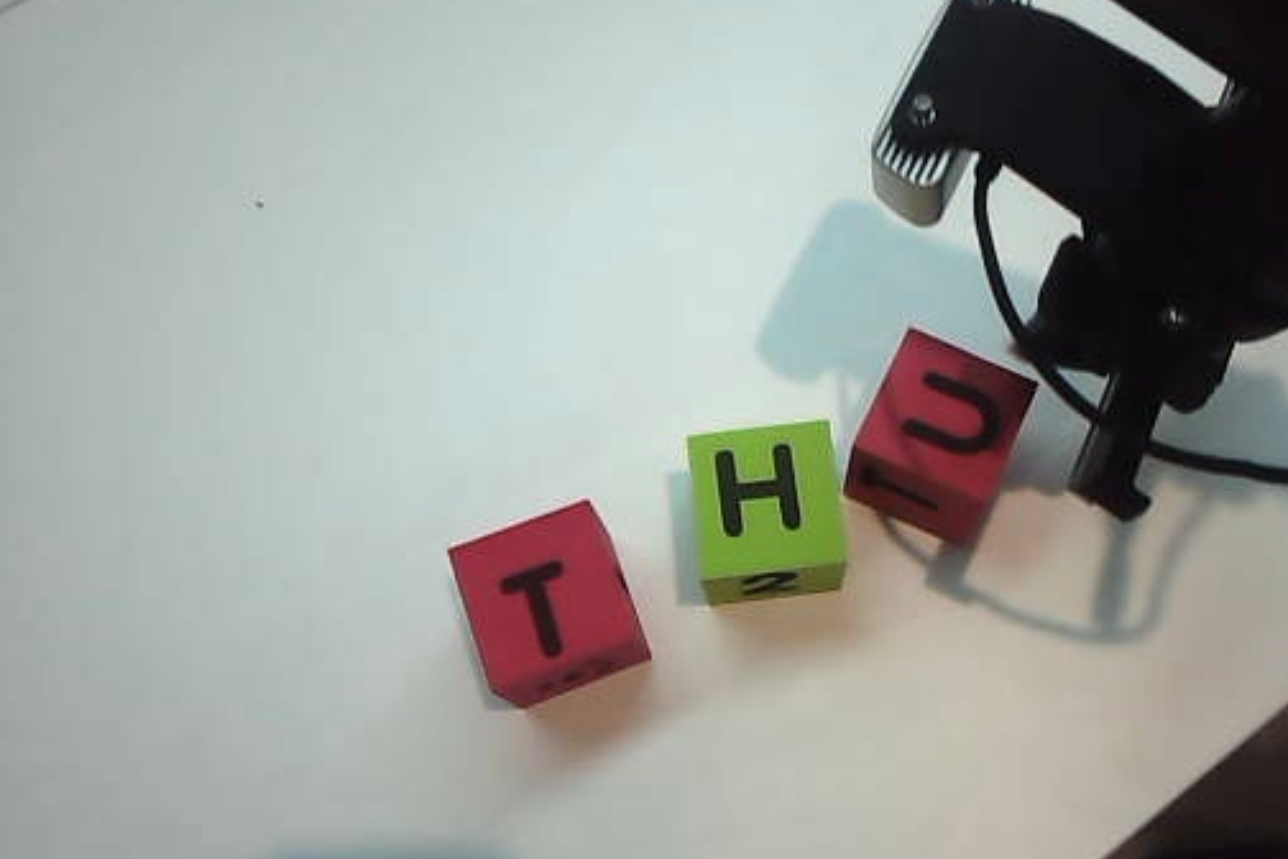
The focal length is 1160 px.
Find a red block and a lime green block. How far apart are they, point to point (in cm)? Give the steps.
Red block: at (555, 627), depth ≈ 38.2 cm
Lime green block: at (770, 533), depth ≈ 39.3 cm
Difference across the image ≈ 7.7 cm
Depth difference = 39.3 − 38.2 = 1.1 cm
Straight-line distance = √(difference across the image² + depth difference²) = √(7.7² + 1.1²) = 7.8 cm
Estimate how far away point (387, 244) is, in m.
0.478
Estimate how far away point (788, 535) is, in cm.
39.3
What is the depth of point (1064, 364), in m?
0.384
